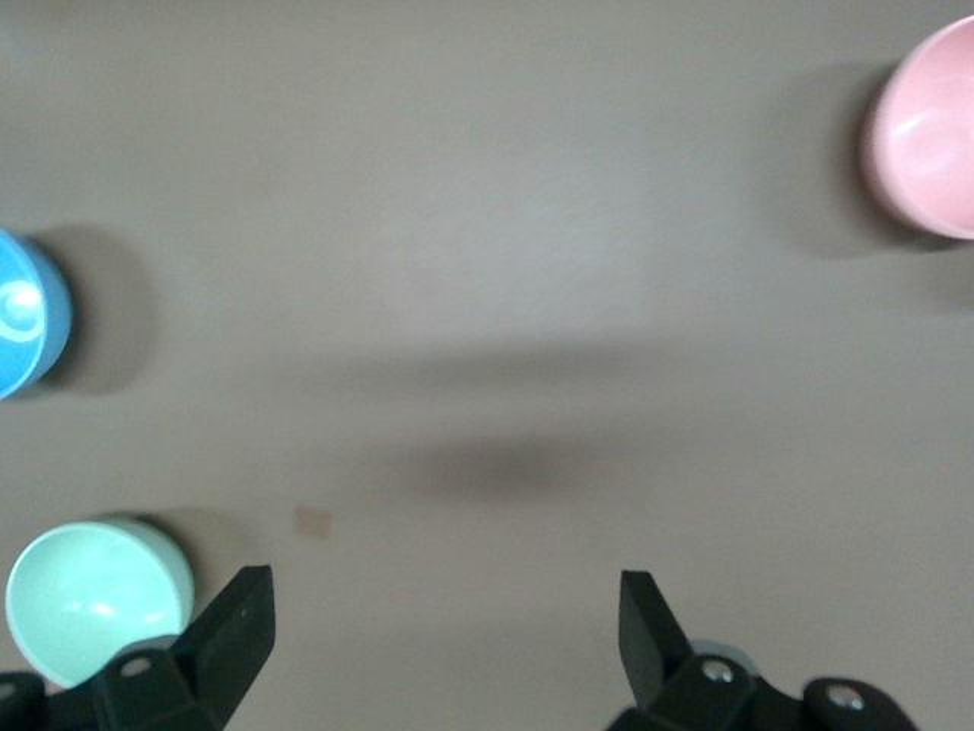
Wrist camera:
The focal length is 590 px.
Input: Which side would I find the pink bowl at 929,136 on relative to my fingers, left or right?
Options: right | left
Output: right
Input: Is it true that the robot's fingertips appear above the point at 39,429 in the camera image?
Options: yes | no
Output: no
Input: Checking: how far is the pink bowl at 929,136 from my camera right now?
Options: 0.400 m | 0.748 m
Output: 0.400 m
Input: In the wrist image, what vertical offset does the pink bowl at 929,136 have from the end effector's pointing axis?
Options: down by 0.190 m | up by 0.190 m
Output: up by 0.190 m
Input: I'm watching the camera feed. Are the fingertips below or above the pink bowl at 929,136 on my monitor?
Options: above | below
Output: below
